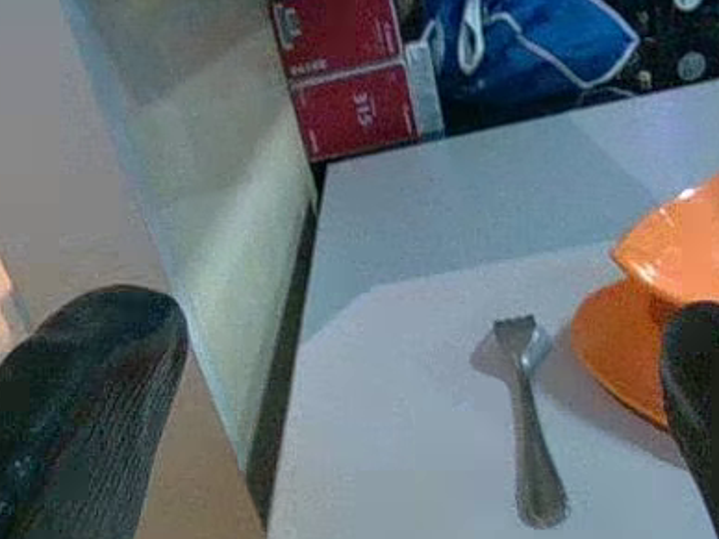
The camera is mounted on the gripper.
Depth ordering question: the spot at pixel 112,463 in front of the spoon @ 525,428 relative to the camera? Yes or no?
yes

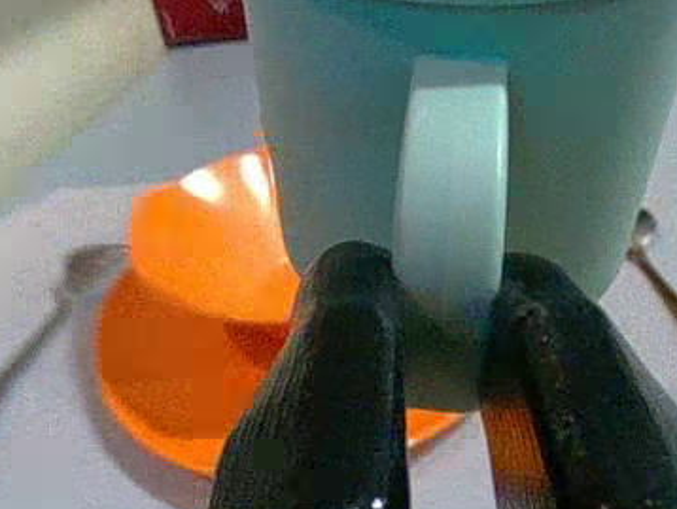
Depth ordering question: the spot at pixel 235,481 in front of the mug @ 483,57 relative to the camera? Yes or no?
yes

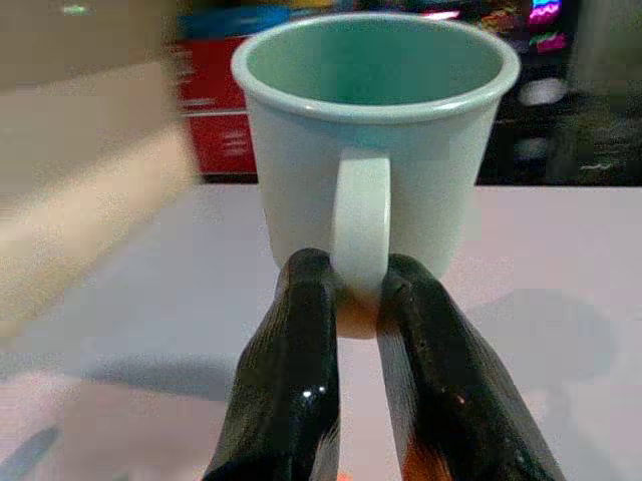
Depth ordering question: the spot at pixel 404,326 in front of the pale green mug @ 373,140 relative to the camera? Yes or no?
yes

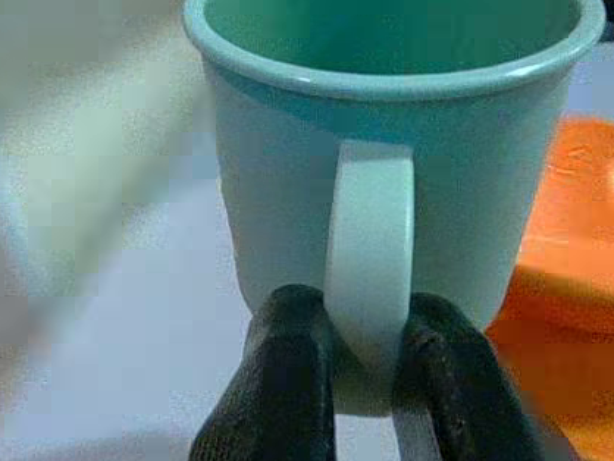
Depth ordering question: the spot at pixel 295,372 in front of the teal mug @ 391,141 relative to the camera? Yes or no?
yes

